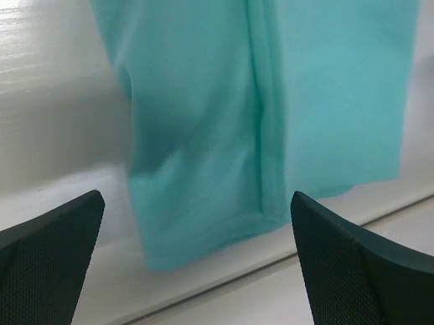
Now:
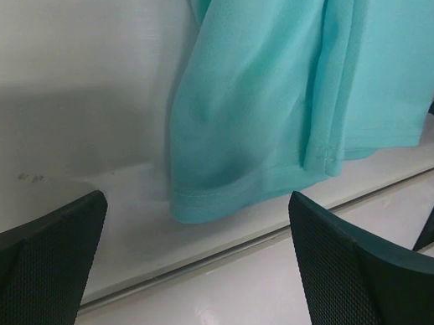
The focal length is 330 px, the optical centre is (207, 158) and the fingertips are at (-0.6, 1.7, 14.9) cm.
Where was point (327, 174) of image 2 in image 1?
[281, 221]
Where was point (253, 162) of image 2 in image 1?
[214, 212]
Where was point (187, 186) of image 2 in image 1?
[155, 239]
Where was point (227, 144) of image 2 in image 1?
[185, 201]
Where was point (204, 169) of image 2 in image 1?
[168, 224]
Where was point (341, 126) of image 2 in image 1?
[283, 179]
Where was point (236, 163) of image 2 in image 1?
[198, 215]
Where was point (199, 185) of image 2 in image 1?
[166, 237]
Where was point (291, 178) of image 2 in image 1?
[255, 223]
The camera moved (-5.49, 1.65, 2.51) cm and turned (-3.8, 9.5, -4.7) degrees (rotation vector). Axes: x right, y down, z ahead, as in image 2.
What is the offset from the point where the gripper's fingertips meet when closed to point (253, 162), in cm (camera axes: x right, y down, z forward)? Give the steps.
Match in image 1: (214, 212)
Lens distortion: small
With the camera's turn undone = (214, 212) rotated by (3.8, -9.5, 4.7) degrees = (156, 188)
Parallax in x = 156 - 253 = -97 px
Pixels from centre = 156 - 207 = -51 px
Depth = (focal length · move right - pixels from centre · move ahead) / parallax = (330 · (-5.49) - (-51) · 2.51) / (-97) = (-1811.7 - (-128.01)) / (-97) = -1683.69 / (-97) = 17.4 cm
Right of the camera = (x - centre x) · depth / focal length = (253 - 207) · 17.4 / 330 = 2.4 cm
Down from the camera = (y - centre y) · depth / focal length = (162 - 158) · 17.4 / 330 = 0.2 cm
From the fingertips = (right, down, depth) - fingertips = (2.4, 0.2, 17.4) - (-0.6, 1.7, 14.9) = (3.0, -1.5, 2.5) cm
Between the fingers? no
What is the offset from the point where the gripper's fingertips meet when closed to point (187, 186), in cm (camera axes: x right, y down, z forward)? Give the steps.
Match in image 1: (155, 239)
Lens distortion: small
With the camera's turn undone = (155, 239) rotated by (3.8, -9.5, 4.7) degrees = (92, 212)
Parallax in x = 92 - 187 = -95 px
Pixels from centre = 92 - 207 = -115 px
Depth = (focal length · move right - pixels from centre · move ahead) / parallax = (330 · (-5.49) - (-115) · 2.51) / (-95) = (-1811.7 - (-288.65)) / (-95) = -1523.05 / (-95) = 16.0 cm
Right of the camera = (x - centre x) · depth / focal length = (187 - 207) · 16.0 / 330 = -1.0 cm
Down from the camera = (y - centre y) · depth / focal length = (186 - 158) · 16.0 / 330 = 1.4 cm
From the fingertips = (right, down, depth) - fingertips = (-1.0, 1.4, 16.0) - (-0.6, 1.7, 14.9) = (-0.4, -0.3, 1.1) cm
Between the fingers? maybe
